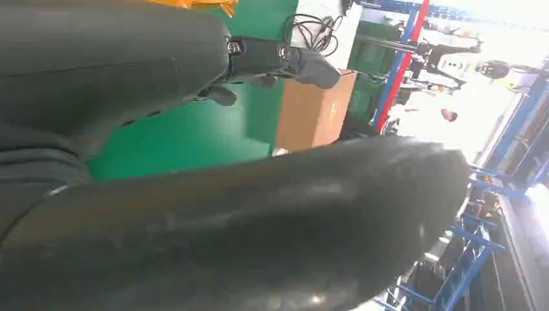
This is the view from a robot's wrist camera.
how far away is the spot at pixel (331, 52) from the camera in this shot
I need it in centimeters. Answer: Around 85.2 cm.
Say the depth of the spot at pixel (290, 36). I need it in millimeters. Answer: About 619 mm.
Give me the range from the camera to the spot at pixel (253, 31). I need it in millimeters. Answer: Its depth is about 518 mm.
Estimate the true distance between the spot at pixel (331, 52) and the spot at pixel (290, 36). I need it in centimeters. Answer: Approximately 27.5 cm.
